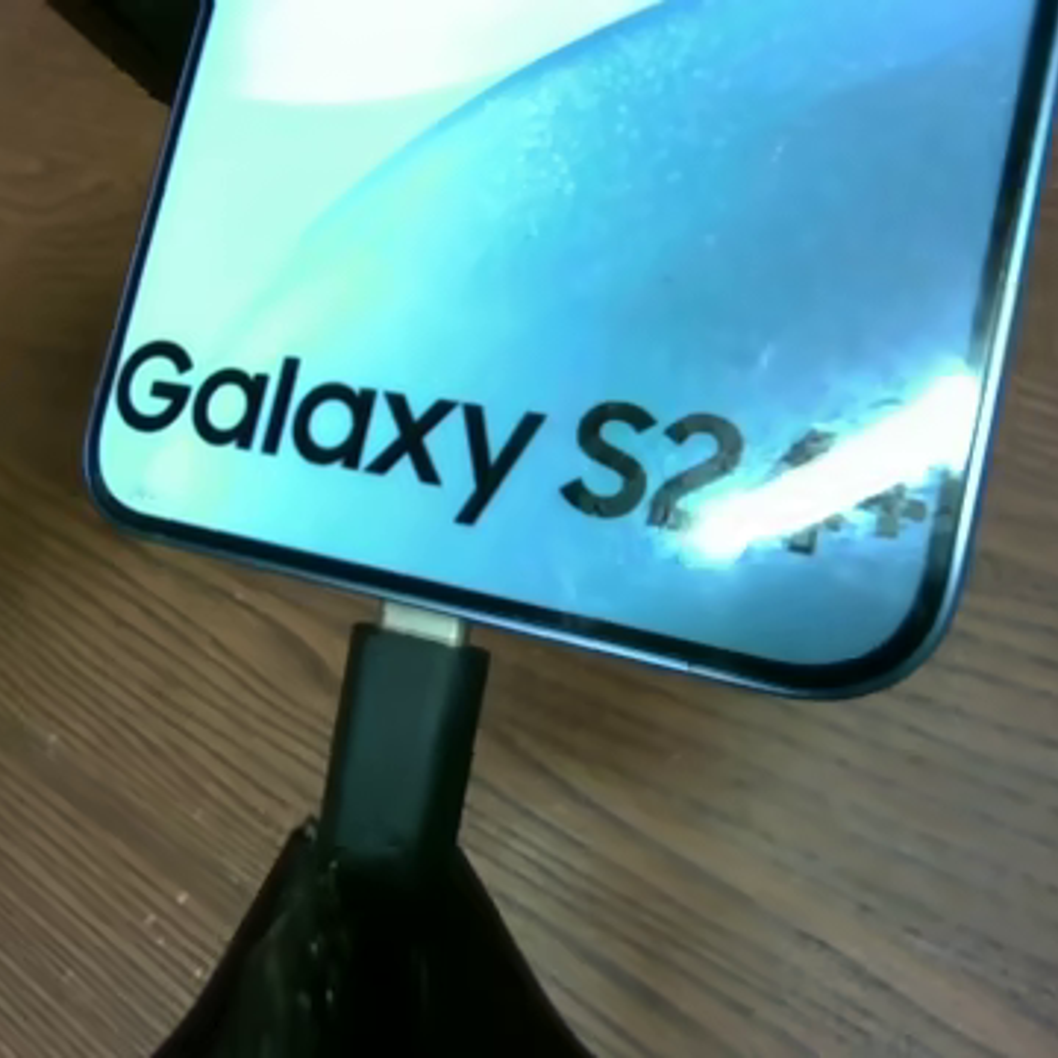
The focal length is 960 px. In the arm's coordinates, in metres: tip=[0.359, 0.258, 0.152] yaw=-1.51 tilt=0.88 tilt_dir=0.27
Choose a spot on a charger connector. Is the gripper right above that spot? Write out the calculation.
Charger connector: pixel (412, 721)
Going straight down, the gripper lands at: (555, 925)
Error right in the picture ~ 0.006 m (as if seen from straight overhead; perspective puts the point's pixel left of the landing spot)
Error up in the picture ~ 0.011 m
Picture right, in the arm's axes = (cos(yaw), sin(yaw)) = (cos(-1.51), sin(-1.51)) = (0.061, -0.998)
Picture up, in the arm's axes = (-sin(yaw), cos(yaw)) = (0.998, 0.061)
Move = error right * picture right + error up * picture up = 0.006 * (0.061, -0.998) + 0.011 * (0.998, 0.061) = (0.011, -0.005) m
Goal = tip + move = (0.359, 0.258) + (0.011, -0.005) = (0.370, 0.253) m
Length of the move = sqrt(0.011**2 + (-0.005)**2) = 0.012 m
Lined up (within 0.02 m)? 0.012 < 0.02, so yes
